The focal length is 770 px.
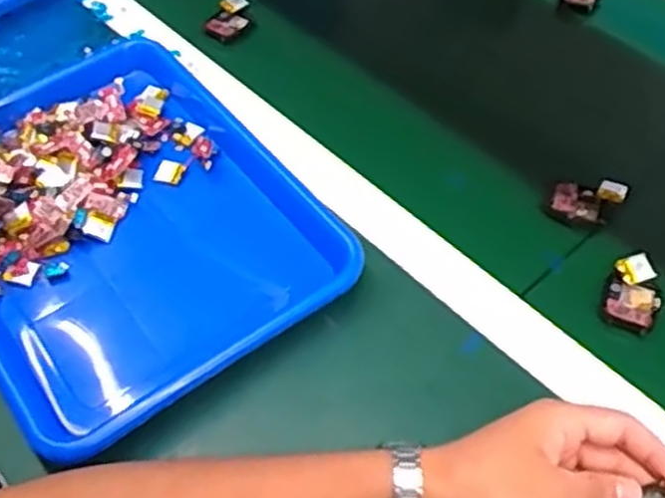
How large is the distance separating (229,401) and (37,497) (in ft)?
0.466

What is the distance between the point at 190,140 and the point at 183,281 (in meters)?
0.134

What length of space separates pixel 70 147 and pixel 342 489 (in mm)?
350

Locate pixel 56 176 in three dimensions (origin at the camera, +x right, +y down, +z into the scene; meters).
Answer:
(-0.214, -0.056, 0.587)

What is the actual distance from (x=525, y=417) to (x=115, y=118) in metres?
0.404

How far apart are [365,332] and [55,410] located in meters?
0.210

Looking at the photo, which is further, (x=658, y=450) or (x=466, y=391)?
(x=466, y=391)

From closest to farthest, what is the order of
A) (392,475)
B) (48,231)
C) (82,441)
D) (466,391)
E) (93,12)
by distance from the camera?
(392,475), (82,441), (466,391), (48,231), (93,12)

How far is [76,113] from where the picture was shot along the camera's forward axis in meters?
0.614

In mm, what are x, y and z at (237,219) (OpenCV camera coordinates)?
(-73, -23, 585)

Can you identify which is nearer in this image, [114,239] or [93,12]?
[114,239]

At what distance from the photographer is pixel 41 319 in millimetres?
534

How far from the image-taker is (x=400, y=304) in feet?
1.746

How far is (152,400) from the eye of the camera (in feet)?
1.547

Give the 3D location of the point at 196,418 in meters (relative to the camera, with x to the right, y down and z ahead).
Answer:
(-0.088, 0.110, 0.495)

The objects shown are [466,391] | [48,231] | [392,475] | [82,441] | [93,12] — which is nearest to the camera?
[392,475]

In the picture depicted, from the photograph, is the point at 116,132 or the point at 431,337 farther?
the point at 116,132

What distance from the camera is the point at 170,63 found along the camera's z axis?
26.44 inches

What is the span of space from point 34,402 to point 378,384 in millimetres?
222

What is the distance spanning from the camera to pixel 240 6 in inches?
29.05

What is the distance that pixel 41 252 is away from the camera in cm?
56.2

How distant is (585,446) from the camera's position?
428 mm

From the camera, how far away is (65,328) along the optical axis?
532 mm
